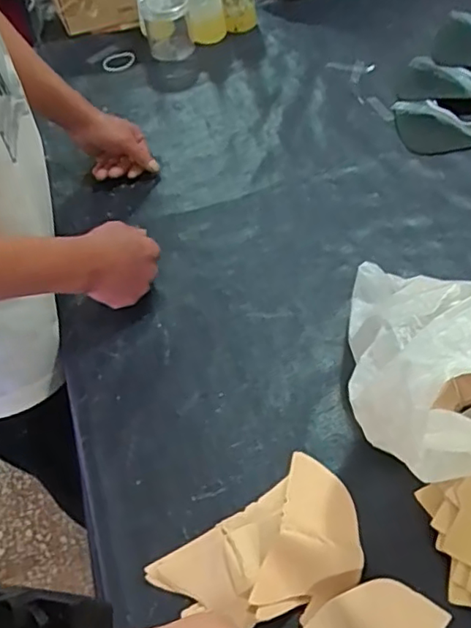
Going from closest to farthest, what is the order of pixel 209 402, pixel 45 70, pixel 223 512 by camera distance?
1. pixel 223 512
2. pixel 209 402
3. pixel 45 70

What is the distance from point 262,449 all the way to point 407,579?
0.531 ft

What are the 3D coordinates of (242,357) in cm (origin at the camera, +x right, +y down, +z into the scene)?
(0.8, 4.5, 60.6)

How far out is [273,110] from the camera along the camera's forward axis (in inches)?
34.59

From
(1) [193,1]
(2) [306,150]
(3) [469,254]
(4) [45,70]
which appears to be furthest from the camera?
(1) [193,1]

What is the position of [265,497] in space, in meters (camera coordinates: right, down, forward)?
(0.026, 0.159, 0.505)

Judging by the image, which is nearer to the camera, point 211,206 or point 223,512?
point 223,512

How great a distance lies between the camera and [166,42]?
3.440ft

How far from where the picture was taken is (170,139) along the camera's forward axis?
0.865 meters

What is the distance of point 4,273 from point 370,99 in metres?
0.639

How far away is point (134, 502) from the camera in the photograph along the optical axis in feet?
1.702

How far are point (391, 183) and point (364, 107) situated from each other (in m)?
0.184

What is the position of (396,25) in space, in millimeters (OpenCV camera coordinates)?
(287, -512, 1017)

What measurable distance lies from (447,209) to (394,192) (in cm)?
7.1

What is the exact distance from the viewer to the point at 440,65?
86.0cm

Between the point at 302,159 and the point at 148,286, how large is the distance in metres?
0.313

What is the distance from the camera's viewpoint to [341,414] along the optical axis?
0.550 meters

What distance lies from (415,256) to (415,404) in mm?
349

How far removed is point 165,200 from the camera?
770 mm

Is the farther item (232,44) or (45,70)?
(232,44)

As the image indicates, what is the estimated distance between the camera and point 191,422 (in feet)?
1.850

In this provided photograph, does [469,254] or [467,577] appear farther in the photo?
[469,254]

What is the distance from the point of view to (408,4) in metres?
1.069
